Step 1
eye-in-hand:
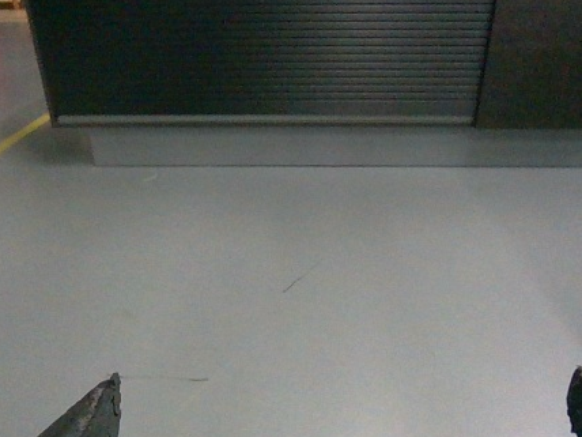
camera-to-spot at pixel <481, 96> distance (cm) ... 166
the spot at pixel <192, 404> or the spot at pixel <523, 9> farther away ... spot at pixel <523, 9>
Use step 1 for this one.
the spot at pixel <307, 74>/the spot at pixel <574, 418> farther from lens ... spot at pixel <307, 74>
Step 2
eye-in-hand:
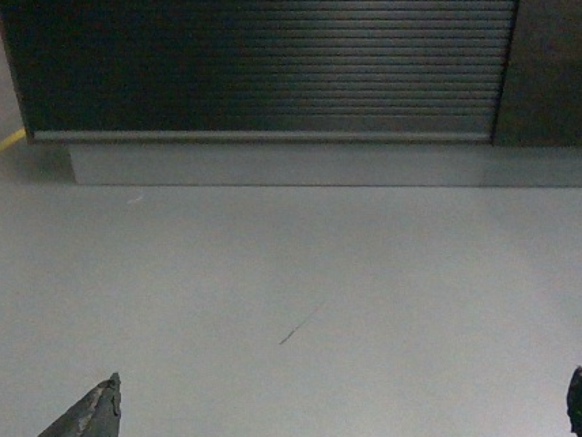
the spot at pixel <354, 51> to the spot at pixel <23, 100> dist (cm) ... 91
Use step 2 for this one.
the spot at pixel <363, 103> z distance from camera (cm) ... 151
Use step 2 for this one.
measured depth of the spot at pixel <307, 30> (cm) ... 144
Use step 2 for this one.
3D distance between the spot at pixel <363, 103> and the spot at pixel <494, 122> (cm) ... 36
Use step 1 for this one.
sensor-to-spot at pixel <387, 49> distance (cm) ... 162
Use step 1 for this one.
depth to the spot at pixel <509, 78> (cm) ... 164
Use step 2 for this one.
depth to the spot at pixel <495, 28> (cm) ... 143
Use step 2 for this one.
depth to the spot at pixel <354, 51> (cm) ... 146
